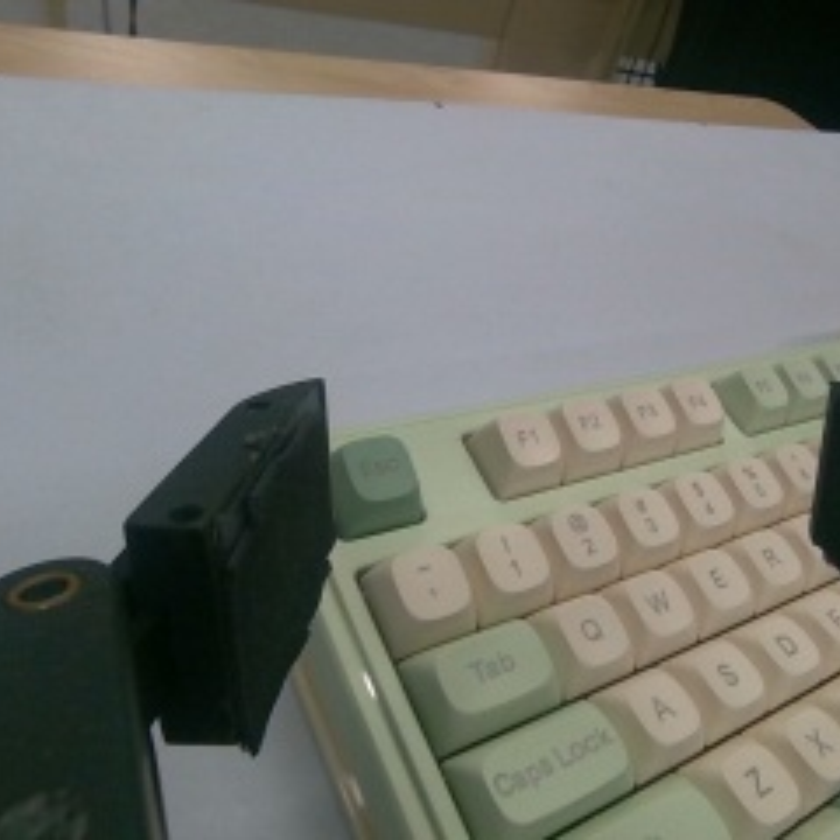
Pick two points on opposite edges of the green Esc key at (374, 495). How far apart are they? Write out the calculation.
Actual size ≈ 1.9 cm
Endpoints: (361, 439), (383, 531)
Apparent size = √((383 - 361)² + (531 - 439)²) = 95 px
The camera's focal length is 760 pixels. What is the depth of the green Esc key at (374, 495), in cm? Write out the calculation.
Distance from the camera = focal length · actual size / apparent size = 760 · 1.9 / 95 = 15.2 cm
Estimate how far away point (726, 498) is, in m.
0.186
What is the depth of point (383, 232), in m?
0.291
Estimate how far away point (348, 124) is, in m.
0.348
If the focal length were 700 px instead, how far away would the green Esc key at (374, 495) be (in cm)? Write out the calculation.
Distance from the camera = focal length · actual size / apparent size = 700 · 1.9 / 95 = 14.0 cm
